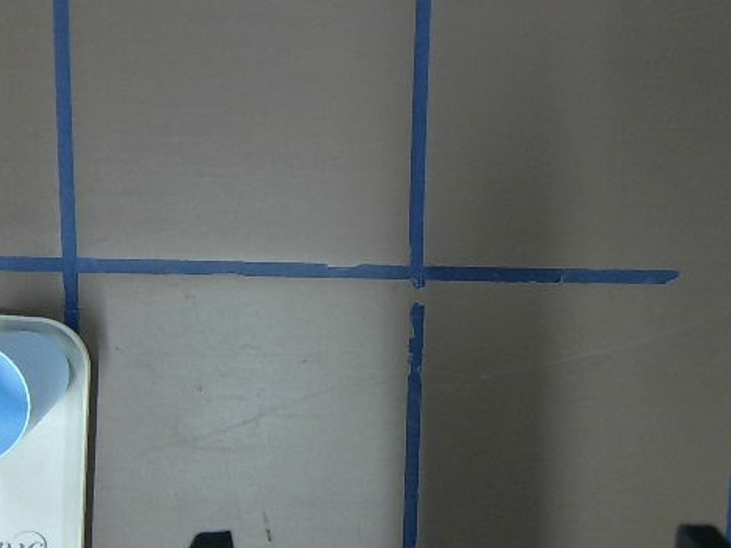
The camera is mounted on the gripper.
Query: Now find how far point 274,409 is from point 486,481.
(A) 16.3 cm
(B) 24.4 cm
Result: A
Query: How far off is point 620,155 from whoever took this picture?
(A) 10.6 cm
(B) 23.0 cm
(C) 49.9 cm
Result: C
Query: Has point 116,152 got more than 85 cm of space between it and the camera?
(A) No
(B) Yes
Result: A
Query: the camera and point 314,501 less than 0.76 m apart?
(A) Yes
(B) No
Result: A
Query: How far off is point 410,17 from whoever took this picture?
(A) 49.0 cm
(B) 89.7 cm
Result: A
